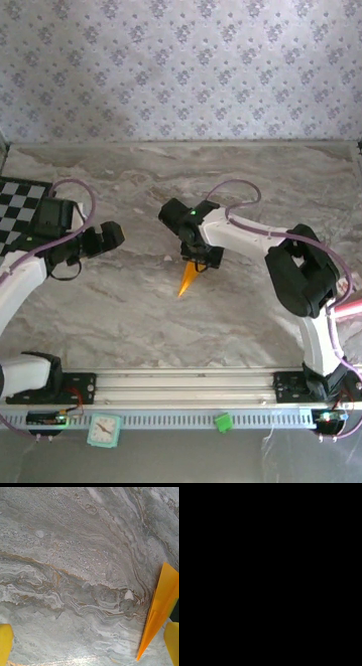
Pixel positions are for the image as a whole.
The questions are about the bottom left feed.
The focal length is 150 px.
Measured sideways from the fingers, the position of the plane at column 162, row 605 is 15.1 cm right.
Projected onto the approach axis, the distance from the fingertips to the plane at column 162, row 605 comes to 17.6 cm.
